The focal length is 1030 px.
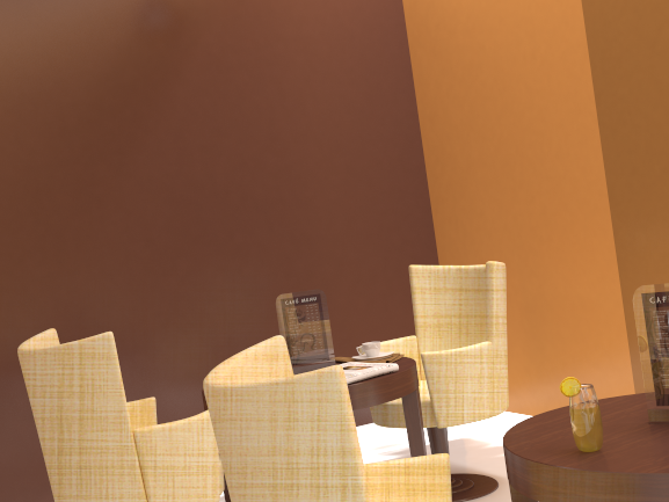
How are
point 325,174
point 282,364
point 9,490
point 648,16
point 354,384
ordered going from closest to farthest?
point 282,364 → point 354,384 → point 648,16 → point 9,490 → point 325,174

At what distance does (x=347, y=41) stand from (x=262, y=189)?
104 centimetres

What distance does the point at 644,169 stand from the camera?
4.65 meters

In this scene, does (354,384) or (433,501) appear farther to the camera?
(354,384)

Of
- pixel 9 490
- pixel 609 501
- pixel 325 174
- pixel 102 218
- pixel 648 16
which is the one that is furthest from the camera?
pixel 325 174

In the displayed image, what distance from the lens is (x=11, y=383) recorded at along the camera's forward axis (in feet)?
16.1

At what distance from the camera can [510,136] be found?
17.9ft

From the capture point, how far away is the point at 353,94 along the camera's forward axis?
6016 millimetres

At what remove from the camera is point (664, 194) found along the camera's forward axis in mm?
4561

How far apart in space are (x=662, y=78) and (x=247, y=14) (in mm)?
2327

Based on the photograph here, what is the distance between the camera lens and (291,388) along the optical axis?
1832 millimetres

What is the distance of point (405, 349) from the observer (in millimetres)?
5025

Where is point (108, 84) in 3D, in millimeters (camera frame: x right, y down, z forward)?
(-1178, -870, 5289)

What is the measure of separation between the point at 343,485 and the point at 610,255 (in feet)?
11.0

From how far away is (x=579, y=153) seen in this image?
5.01 metres

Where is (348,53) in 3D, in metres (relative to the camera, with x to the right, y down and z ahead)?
(0.08, -1.15, 6.01)

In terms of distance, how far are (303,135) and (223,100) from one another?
519mm

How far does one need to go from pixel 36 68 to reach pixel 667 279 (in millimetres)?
3165

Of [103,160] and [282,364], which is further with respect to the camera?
[103,160]

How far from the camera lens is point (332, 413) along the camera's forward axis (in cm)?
181

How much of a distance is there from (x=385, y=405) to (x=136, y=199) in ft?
5.79

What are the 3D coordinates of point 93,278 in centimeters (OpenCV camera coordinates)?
(-123, 14, 519)

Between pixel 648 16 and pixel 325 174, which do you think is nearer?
pixel 648 16
